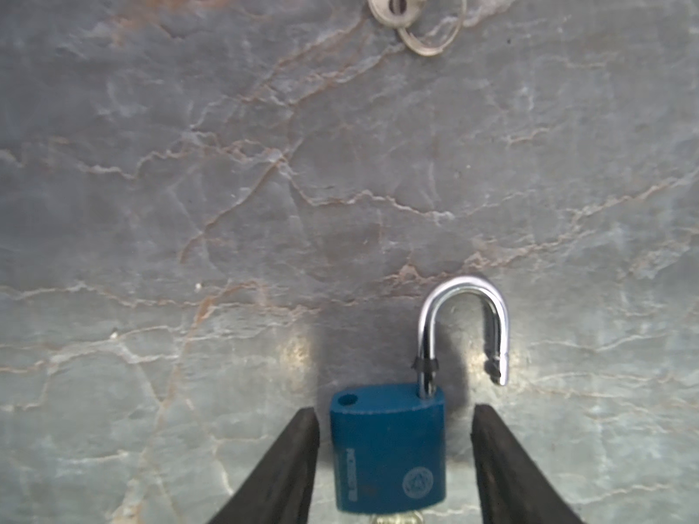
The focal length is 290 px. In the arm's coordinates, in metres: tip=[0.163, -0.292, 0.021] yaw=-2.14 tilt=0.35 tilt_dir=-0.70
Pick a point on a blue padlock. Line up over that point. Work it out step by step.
Blue padlock: at (388, 421)
Spot straight below the gripper: (386, 428)
Error right in the picture ≈ 0.000 m
Error up in the picture ≈ 0.005 m
Picture right, in the arm's axes = (cos(yaw), sin(yaw)) = (cos(-2.14), sin(-2.14)) = (-0.539, -0.842)
Picture up, in the arm's axes = (-sin(yaw), cos(yaw)) = (0.842, -0.539)
Move = error right × picture right + error up × picture up = 0.000 × (-0.539, -0.842) + 0.005 × (0.842, -0.539) = (0.004, -0.003) m
Goal = tip + move = (0.163, -0.292) + (0.004, -0.003) = (0.167, -0.295) m
Length of the move = √(0.004² + (-0.003)²) = 0.005 m
Lined up already (within 0.02 m)? 0.005 < 0.02, so yes
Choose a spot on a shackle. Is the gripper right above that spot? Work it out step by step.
Shackle: at (463, 284)
Spot straight below the gripper: (386, 428)
Error right in the picture ≈ 0.027 m
Error up in the picture ≈ 0.041 m
Picture right, in the arm's axes = (cos(yaw), sin(yaw)) = (cos(-2.14), sin(-2.14)) = (-0.539, -0.842)
Picture up, in the arm's axes = (-sin(yaw), cos(yaw)) = (0.842, -0.539)
Move = error right × picture right + error up × picture up = 0.027 × (-0.539, -0.842) + 0.041 × (0.842, -0.539) = (0.020, -0.045) m
Goal = tip + move = (0.163, -0.292) + (0.020, -0.045) = (0.183, -0.337) m
Length of the move = √(0.020² + (-0.045)²) = 0.049 m
Lined up (within 0.02 m)? 0.049 ≥ 0.02, so no
